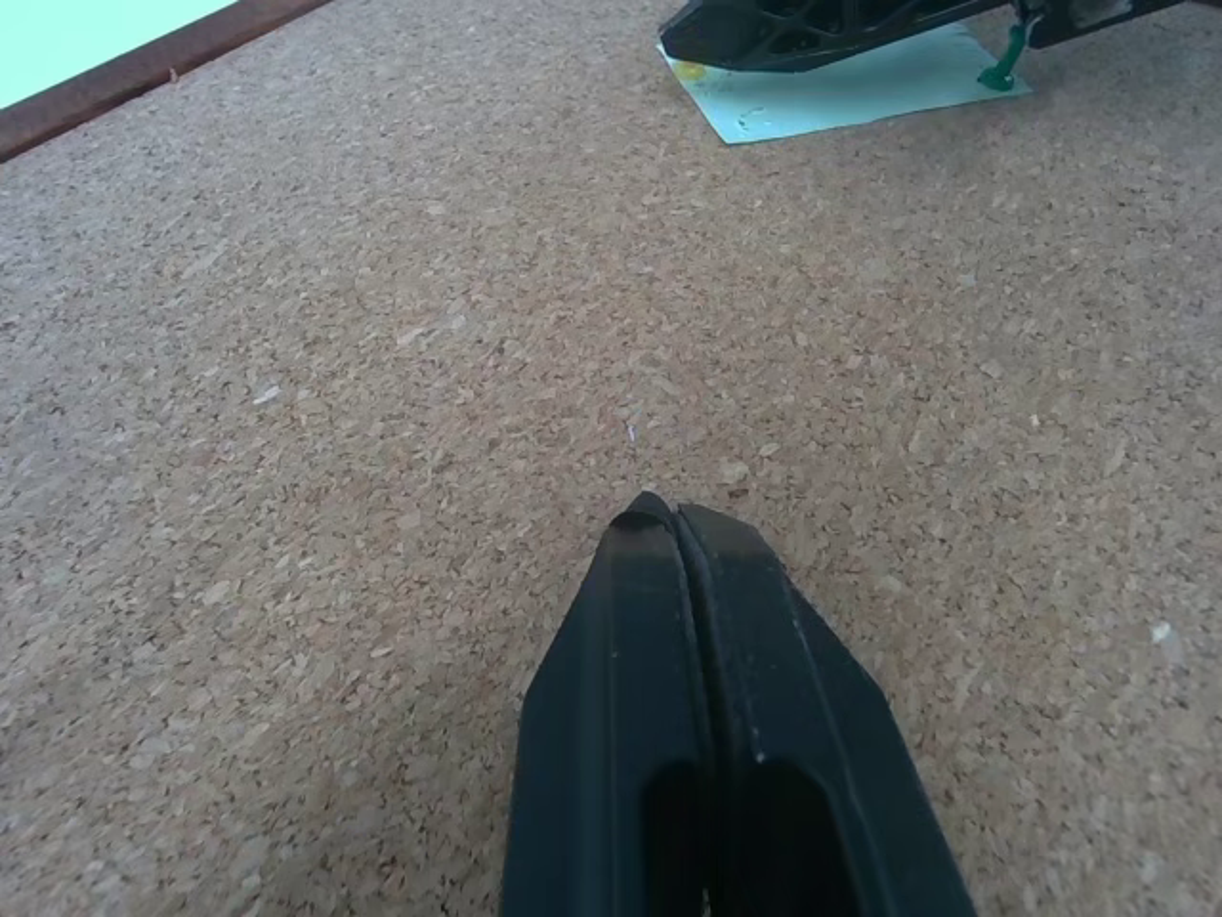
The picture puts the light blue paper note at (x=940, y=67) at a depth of 17.7 cm.
